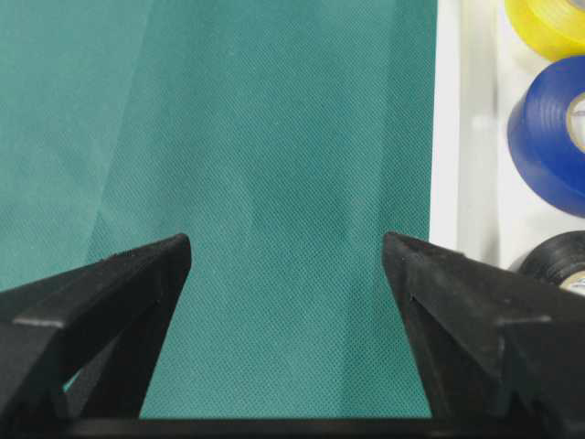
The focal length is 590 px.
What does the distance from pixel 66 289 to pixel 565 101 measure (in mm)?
233

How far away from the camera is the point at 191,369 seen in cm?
23.7

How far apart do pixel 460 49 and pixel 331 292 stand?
0.11m

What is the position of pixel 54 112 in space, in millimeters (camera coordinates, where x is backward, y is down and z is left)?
(-271, -53, 107)

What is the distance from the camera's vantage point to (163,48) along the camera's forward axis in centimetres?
28.5

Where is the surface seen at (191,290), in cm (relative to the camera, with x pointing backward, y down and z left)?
(-24.7, 2.6, 4.0)

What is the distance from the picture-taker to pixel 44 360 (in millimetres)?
84

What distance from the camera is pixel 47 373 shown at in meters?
0.09

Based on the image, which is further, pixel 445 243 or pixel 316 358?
pixel 316 358

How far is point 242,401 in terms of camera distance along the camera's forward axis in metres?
0.23

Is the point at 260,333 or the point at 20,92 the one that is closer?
the point at 260,333

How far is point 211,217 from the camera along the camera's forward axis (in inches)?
10.16

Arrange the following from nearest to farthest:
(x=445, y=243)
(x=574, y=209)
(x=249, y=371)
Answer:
(x=445, y=243) < (x=249, y=371) < (x=574, y=209)

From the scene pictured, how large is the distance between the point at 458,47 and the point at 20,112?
19.4cm

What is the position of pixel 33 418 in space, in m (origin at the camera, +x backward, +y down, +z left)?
(-0.082, 0.026, 0.035)

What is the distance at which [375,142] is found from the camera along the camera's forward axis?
10.75 inches

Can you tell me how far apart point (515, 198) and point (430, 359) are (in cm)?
16.4

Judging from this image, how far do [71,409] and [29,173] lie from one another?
172 mm

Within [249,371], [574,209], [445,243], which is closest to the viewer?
[445,243]

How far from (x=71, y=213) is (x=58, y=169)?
0.073 feet

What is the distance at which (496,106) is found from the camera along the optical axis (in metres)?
0.28

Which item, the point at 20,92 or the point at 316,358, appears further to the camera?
the point at 20,92

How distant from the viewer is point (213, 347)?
9.45 inches
